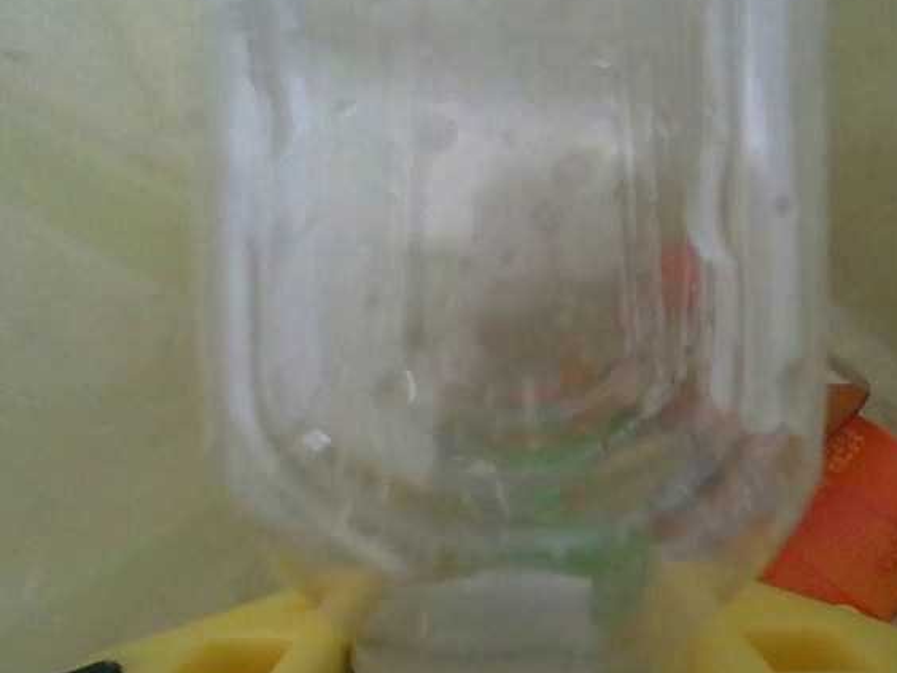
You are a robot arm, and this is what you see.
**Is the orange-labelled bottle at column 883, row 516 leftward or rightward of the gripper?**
Right.

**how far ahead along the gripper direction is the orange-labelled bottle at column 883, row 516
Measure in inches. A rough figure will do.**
4 inches.

